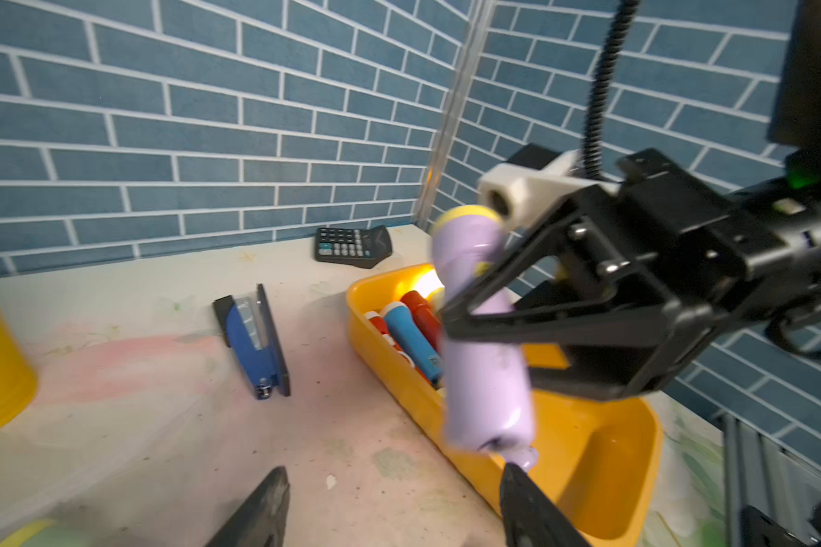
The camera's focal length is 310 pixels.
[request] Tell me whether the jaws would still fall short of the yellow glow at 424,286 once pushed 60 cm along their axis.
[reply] no
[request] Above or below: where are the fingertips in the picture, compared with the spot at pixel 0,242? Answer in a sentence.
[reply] In the picture, the fingertips are below the spot at pixel 0,242.
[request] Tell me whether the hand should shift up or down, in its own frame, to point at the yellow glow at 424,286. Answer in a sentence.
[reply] For pointing at the yellow glow at 424,286, the required vertical shift in gripper coordinates is down.
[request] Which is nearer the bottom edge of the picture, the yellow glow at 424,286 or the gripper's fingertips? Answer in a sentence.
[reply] The gripper's fingertips are closer to the bottom edge than the yellow glow at 424,286.
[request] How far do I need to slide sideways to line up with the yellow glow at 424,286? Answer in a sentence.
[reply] The left/right gap between the gripper fingers and the yellow glow at 424,286 measures 4.7 cm to the right.
